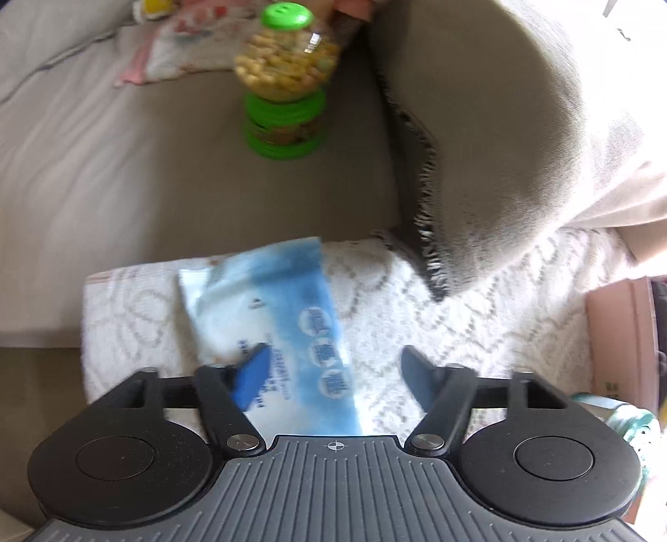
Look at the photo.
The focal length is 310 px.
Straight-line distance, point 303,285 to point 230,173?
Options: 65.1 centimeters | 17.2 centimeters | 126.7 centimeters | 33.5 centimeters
17.2 centimeters
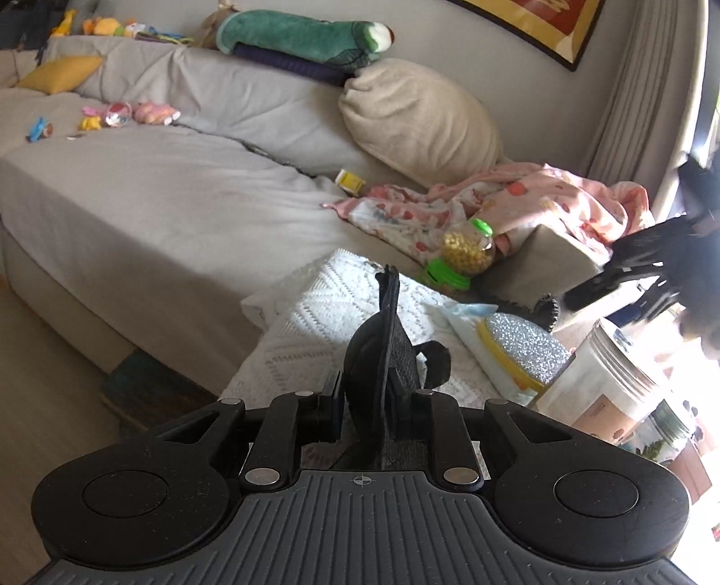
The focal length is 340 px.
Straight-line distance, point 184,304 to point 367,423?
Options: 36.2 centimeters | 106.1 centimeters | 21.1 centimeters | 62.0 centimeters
36.2 centimeters
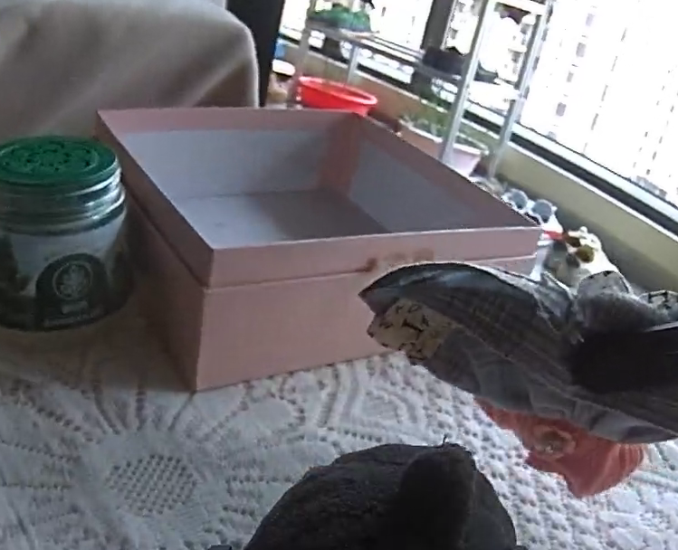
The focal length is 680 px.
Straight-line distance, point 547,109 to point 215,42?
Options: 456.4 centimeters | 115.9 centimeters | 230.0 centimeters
230.0 centimeters
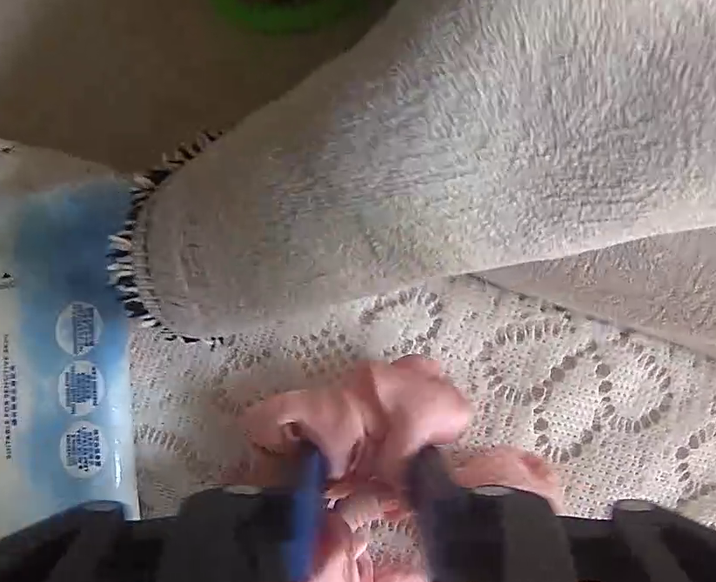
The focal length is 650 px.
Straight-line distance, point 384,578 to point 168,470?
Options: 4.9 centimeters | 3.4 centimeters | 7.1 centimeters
7.1 centimeters
